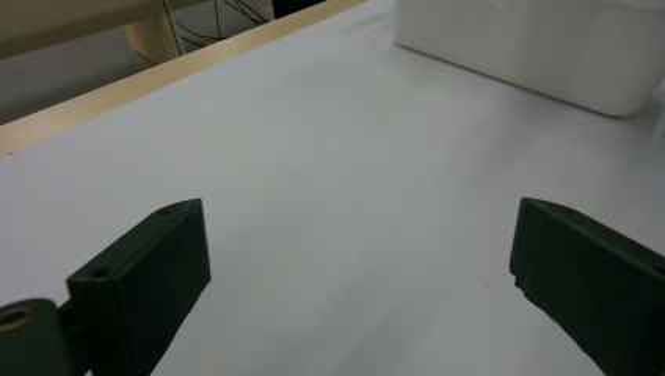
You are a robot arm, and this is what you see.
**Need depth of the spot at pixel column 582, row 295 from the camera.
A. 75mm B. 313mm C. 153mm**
A

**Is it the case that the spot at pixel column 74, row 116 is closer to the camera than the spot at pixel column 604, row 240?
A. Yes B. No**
B

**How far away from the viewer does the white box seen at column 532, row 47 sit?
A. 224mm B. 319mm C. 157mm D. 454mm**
B

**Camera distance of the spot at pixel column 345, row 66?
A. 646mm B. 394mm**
B

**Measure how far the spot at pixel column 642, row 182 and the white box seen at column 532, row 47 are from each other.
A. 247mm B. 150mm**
B

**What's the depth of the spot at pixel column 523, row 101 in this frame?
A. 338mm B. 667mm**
A

